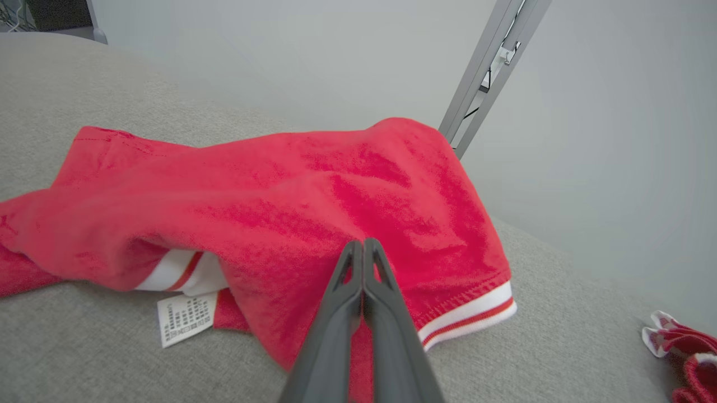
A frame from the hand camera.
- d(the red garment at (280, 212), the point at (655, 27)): 55.3 centimetres.
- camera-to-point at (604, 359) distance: 18.7 centimetres.
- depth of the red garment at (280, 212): 12.3 centimetres.
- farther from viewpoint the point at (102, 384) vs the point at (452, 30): The point at (452, 30).
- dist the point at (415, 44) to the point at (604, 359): 49.7 centimetres.
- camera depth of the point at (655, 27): 34.0 centimetres.
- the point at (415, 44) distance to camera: 46.7 centimetres.
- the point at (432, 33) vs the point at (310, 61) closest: The point at (432, 33).
